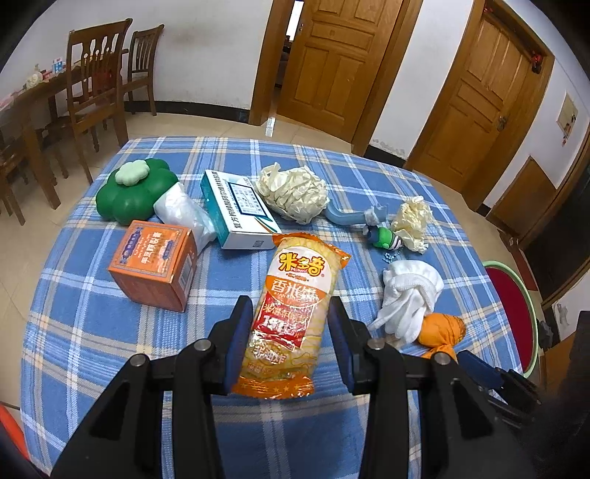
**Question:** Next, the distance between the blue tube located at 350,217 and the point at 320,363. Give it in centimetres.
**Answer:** 14.0

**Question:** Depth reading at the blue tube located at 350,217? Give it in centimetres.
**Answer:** 22.1

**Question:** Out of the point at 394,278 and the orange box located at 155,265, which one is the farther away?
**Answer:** point at 394,278

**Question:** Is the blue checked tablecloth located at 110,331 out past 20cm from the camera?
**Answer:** no

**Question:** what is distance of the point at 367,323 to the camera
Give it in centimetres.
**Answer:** 16.9

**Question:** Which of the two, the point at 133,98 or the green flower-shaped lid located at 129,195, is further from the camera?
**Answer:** point at 133,98

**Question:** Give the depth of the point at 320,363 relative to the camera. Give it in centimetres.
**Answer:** 14.2

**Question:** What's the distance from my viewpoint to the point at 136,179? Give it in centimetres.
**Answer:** 17.4

